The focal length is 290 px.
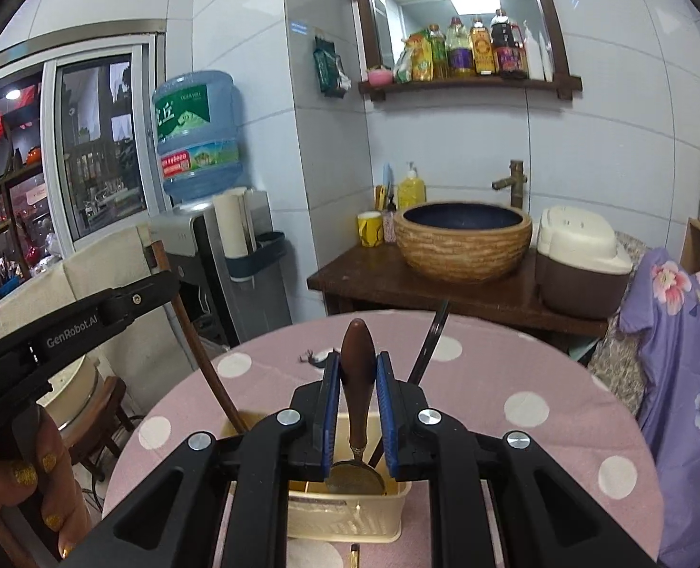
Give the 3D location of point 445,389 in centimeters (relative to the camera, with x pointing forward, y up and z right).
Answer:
(39.6, -15.7, 14.0)

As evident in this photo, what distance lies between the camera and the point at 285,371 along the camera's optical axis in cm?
47.8

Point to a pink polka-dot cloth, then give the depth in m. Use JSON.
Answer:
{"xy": [523, 374], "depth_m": 0.388}

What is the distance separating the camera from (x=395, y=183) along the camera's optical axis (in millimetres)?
1041

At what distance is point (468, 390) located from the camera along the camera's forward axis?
0.387 m

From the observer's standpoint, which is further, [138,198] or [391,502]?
[138,198]

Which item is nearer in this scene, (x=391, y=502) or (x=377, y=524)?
(x=391, y=502)

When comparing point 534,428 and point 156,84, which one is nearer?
point 534,428

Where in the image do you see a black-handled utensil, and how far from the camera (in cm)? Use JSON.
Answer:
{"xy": [428, 346], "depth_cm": 18.3}

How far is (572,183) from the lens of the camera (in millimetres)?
709

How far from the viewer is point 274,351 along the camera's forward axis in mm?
534

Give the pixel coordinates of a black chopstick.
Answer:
(354, 562)

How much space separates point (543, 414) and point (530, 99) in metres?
0.903

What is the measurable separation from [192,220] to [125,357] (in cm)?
57.5

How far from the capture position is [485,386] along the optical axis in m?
0.386

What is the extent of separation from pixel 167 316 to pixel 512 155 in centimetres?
132.3

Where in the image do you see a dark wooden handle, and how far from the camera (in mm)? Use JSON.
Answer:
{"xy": [357, 360], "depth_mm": 118}

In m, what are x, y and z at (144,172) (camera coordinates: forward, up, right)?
(0.782, 0.389, -0.718)

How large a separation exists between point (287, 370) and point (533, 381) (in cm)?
40.6

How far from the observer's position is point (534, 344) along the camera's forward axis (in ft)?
1.455

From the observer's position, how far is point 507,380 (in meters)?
0.387
